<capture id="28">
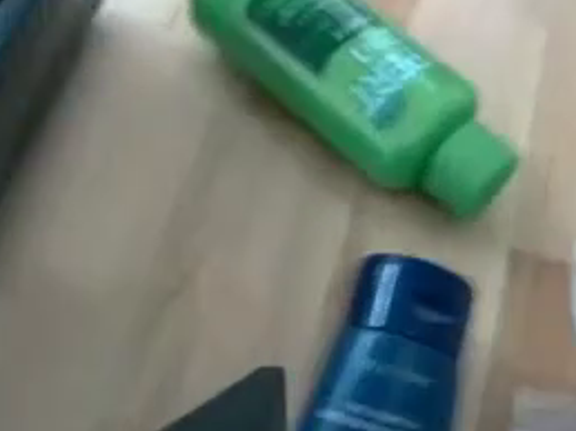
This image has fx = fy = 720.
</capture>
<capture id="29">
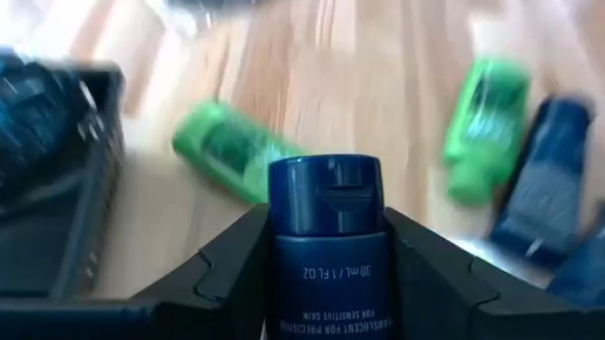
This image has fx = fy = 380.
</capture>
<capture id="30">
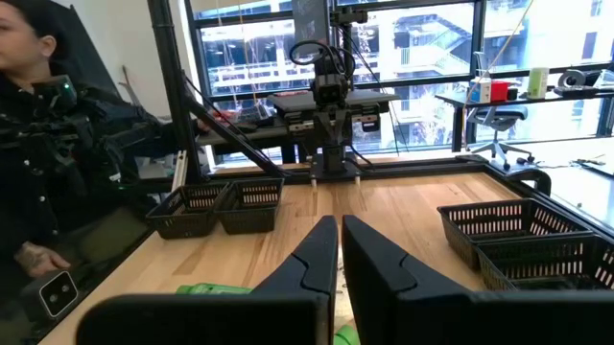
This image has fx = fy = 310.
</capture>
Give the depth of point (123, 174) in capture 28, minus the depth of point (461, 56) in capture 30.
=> -3225 millimetres
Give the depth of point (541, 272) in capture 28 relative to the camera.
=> 192 millimetres
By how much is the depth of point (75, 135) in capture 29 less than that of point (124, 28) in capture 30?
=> 1972 millimetres
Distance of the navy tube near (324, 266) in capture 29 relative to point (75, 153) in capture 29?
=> 173 millimetres
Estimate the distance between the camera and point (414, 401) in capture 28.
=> 148 millimetres
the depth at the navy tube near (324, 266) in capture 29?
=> 81 millimetres
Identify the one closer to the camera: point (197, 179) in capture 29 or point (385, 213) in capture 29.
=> point (385, 213) in capture 29
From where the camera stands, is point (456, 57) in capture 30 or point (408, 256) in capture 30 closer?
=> point (408, 256) in capture 30
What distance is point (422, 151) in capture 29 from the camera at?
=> 242 millimetres
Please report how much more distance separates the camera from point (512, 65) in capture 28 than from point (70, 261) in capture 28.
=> 44 millimetres
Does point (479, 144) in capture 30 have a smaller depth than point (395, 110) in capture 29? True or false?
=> false
